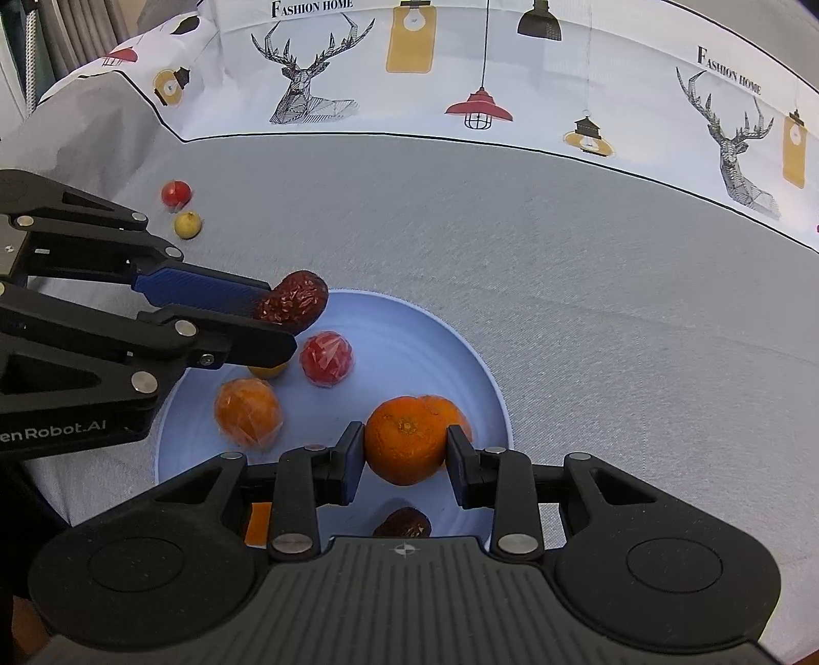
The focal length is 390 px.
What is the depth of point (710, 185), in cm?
34.5
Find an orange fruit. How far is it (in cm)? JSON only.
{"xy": [405, 433], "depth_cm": 13.5}
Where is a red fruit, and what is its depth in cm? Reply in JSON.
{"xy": [325, 358], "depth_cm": 21.3}
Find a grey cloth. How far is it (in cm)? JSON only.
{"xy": [644, 329], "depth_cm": 24.8}
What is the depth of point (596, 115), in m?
0.380
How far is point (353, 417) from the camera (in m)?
0.219
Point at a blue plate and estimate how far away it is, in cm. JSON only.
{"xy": [405, 352], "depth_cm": 23.4}
